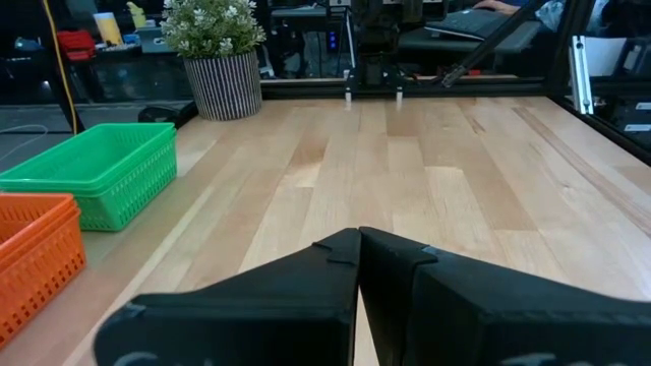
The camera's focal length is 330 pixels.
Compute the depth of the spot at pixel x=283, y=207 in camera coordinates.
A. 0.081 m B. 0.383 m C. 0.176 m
B.
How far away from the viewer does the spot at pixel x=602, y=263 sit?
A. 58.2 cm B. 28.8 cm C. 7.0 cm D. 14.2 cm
B.
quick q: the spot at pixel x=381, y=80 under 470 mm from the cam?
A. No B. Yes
A.
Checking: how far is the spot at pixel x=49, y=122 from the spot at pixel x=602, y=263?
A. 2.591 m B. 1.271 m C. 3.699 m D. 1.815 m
C.
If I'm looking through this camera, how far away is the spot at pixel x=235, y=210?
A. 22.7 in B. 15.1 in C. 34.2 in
B.
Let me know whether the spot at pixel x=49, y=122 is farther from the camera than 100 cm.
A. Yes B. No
A.
